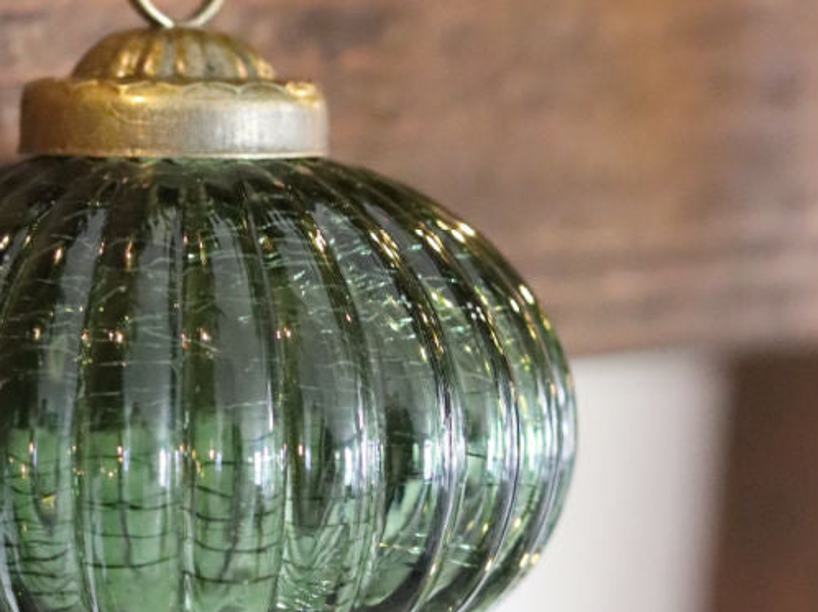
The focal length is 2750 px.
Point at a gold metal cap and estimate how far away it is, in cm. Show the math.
Location: (173, 102)
Opposite edges: (22, 99), (324, 105)
Size in the image = sqrt((324 - 22)**2 + (105 - 99)**2) = 302 px
Real size ~ 3.2 cm
Distance = focal length * real size / size in the image = 2750 * 3.2 / 302 = 29.1 cm
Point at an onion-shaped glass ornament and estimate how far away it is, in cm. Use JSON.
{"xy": [191, 415], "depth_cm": 26.4}
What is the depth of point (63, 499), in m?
0.27
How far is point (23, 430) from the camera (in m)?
0.27
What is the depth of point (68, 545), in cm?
26.6
